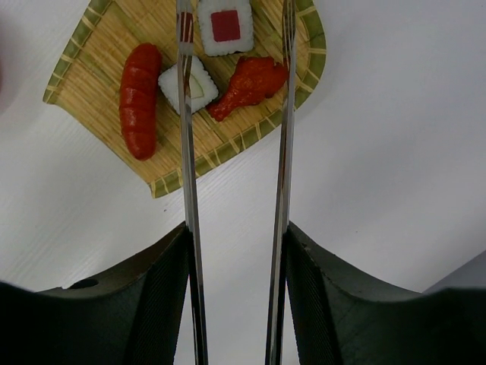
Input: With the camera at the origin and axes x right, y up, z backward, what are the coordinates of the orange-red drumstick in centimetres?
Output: (0.7, 8.3, -24.3)
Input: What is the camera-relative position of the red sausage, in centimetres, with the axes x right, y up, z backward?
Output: (-8.1, 6.8, -23.3)
